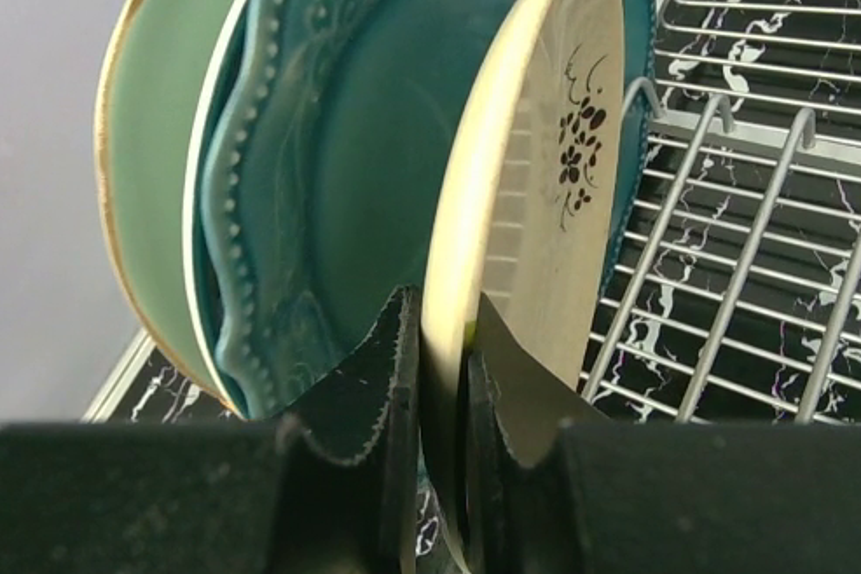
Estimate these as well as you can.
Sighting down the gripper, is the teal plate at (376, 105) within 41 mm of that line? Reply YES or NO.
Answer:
YES
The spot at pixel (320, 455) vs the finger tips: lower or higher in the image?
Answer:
lower
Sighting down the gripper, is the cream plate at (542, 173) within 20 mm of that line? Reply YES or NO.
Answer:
NO
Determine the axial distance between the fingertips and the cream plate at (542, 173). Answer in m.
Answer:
0.056
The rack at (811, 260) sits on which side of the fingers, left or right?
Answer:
right
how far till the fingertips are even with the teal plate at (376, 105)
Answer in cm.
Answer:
5.1
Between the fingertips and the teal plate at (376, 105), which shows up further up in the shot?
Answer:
the teal plate at (376, 105)
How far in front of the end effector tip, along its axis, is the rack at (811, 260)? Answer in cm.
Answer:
17.2
